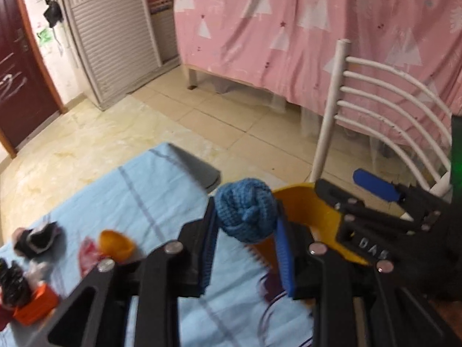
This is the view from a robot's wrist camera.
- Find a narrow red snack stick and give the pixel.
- I don't see a narrow red snack stick.
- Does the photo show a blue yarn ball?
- yes
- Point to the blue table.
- (154, 200)
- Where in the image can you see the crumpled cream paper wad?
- I can't tell, because I don't see any crumpled cream paper wad.
